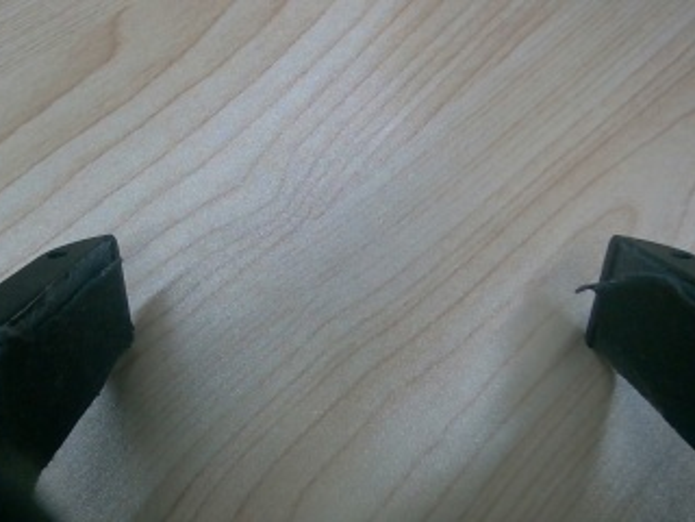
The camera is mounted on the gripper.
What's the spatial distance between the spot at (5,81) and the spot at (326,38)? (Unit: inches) 3.3
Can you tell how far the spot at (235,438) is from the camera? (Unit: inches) 3.5
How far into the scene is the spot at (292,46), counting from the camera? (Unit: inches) 4.9
